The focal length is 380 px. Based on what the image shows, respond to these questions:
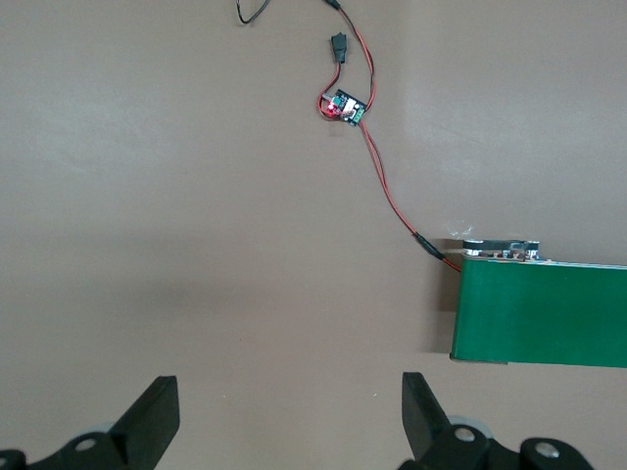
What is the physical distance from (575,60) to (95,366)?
883 mm

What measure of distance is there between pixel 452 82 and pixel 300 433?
0.610m

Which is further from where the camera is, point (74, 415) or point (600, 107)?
point (74, 415)

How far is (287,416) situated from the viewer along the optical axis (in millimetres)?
636

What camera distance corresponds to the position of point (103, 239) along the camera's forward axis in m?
0.588

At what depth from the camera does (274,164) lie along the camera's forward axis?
1.879 feet

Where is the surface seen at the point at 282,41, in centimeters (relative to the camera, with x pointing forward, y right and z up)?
(54.6, -4.9, 28.6)

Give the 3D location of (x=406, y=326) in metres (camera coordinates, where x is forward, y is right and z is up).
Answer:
(0.613, 0.145, -0.141)

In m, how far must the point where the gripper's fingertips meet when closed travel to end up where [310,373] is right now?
0.487

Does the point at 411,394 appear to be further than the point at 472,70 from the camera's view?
No

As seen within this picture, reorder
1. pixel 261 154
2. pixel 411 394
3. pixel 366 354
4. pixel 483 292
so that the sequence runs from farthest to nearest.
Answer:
1. pixel 366 354
2. pixel 261 154
3. pixel 483 292
4. pixel 411 394

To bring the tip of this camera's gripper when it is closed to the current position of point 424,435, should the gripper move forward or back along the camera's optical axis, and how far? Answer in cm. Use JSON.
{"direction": "back", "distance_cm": 4.5}

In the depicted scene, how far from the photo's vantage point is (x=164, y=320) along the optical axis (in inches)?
23.96

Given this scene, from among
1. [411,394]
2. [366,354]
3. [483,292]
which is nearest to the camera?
[411,394]

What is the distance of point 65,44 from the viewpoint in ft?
1.781

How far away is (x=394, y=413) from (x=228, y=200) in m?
0.446

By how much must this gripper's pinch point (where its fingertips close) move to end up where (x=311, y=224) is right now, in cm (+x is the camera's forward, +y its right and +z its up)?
(42.3, 0.2, 8.5)

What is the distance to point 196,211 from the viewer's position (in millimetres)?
582

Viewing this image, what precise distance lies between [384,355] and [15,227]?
2.019 feet

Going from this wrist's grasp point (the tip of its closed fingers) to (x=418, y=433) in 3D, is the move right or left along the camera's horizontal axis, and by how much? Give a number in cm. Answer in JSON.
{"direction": "right", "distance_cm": 4.4}

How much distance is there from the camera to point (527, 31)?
545 mm

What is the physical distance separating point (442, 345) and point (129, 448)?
0.580 m

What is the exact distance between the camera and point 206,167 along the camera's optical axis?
573 mm

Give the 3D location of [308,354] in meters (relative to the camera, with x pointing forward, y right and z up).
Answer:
(0.619, -0.014, -0.189)

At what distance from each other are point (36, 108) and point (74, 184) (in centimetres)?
12.0

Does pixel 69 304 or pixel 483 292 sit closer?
pixel 483 292

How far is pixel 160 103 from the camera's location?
55.7 cm
